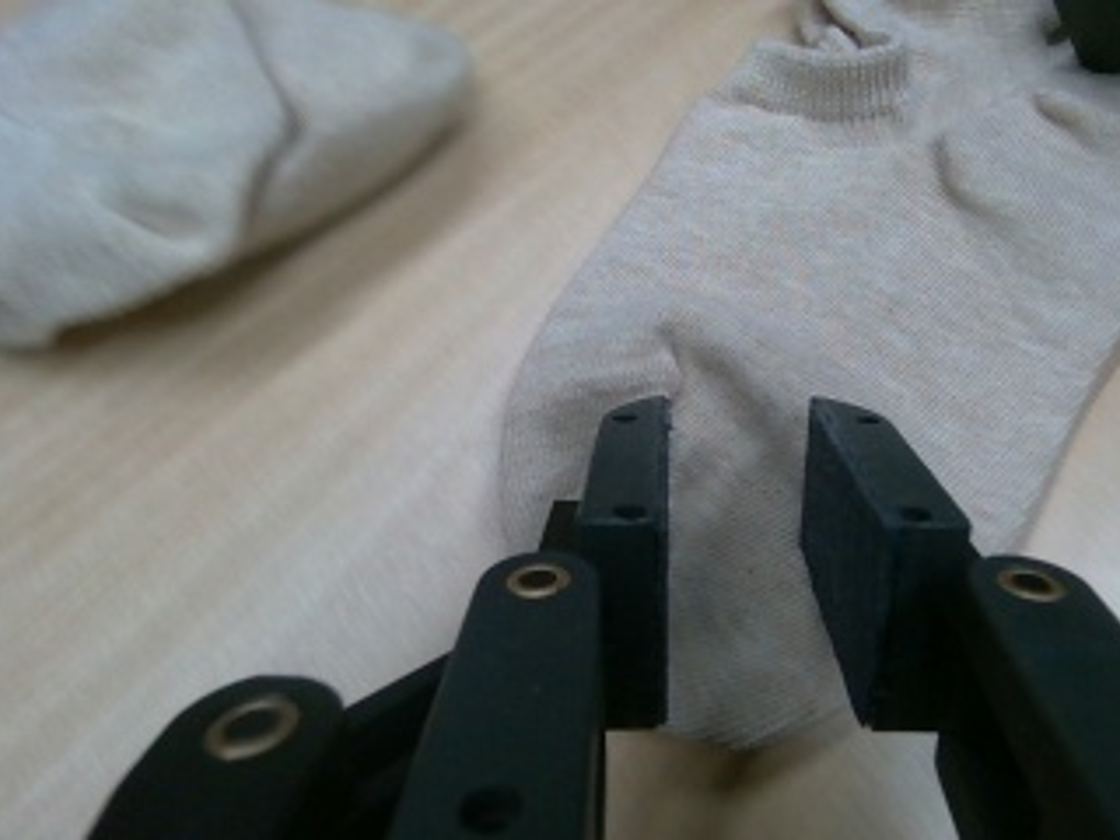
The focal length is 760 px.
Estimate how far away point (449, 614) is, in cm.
10.9
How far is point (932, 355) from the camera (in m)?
0.113
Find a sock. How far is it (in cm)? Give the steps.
Position in the image: (880, 246)
Endpoints: (611, 234), (1050, 466)
Size in pixels = √((1050 - 611)² + (466 - 234)²) = 497 px
Actual size ≈ 7.8 cm
Depth = focal length × actual size / size in pixels = 760 × 7.8 / 497 = 11.9 cm
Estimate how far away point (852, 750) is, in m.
0.100
